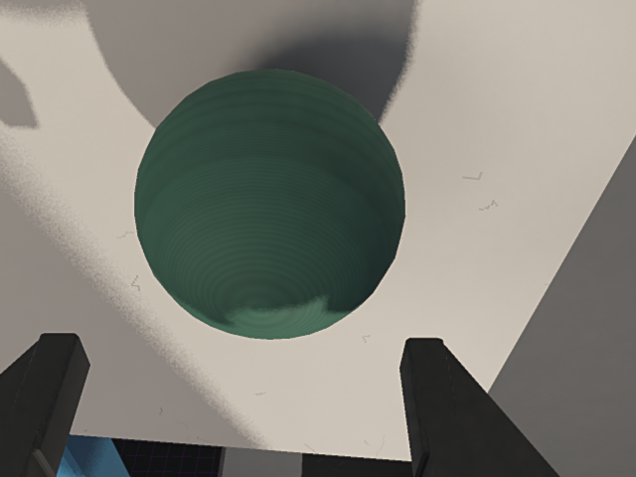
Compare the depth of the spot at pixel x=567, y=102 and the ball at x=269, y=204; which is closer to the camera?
The ball at x=269, y=204, I think.
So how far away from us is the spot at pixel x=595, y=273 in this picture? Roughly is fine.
It's roughly 113cm from the lens.
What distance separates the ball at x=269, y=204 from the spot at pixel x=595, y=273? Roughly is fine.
Somewhere around 117cm.
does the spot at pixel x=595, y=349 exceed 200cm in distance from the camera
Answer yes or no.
no
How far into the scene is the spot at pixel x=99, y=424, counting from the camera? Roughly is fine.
It's 22cm away.
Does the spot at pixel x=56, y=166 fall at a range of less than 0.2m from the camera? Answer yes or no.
yes
